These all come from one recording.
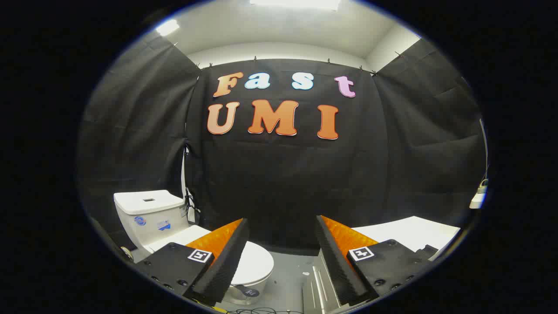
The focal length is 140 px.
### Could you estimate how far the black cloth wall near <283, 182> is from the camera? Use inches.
43.2 inches.

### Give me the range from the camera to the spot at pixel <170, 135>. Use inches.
41.4 inches.

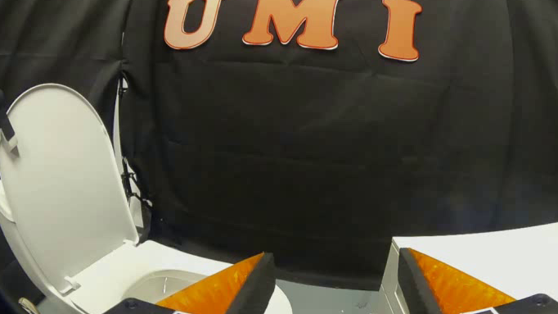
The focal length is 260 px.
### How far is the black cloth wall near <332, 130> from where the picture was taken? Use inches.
40.5 inches.

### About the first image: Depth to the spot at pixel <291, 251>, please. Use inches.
42.5 inches.

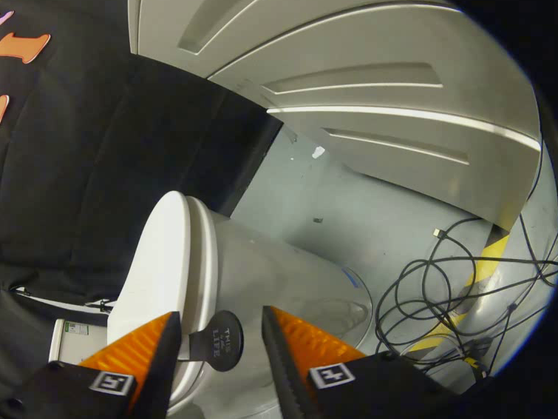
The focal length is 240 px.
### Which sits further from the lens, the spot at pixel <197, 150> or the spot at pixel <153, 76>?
The spot at pixel <197, 150>.

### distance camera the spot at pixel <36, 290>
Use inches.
29.9 inches.

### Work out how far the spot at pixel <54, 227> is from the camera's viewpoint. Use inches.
29.1 inches.

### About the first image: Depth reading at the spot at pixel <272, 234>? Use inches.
43.9 inches.

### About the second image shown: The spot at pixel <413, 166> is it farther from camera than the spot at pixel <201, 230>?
No.

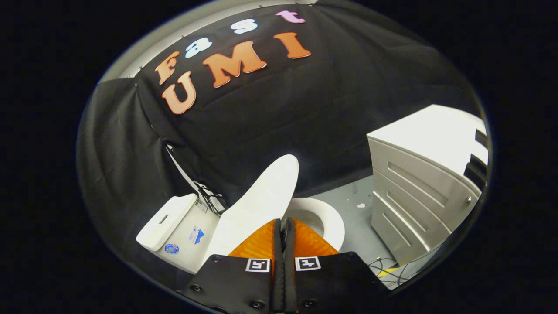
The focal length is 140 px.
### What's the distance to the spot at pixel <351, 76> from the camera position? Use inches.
28.1 inches.

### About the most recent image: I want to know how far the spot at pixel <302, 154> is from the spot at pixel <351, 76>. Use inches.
30.0 inches.

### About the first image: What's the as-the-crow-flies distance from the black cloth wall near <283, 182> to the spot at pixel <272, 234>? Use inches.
23.1 inches.

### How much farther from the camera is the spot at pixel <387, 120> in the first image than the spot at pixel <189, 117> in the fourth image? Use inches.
5.7 inches.

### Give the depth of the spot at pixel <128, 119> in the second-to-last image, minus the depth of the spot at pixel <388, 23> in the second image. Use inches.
-4.9 inches.

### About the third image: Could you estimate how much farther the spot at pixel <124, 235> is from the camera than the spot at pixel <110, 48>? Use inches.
19.5 inches.

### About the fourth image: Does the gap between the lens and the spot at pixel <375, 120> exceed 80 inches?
No.

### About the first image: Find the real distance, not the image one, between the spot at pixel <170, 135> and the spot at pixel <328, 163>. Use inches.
59.9 inches.

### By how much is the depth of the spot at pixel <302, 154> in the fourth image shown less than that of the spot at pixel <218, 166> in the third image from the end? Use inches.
7.6 inches.

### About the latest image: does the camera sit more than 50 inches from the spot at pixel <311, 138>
No.

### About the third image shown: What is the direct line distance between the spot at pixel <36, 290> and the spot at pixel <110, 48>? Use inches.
61.7 inches.

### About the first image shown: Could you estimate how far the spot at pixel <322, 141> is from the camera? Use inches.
42.1 inches.

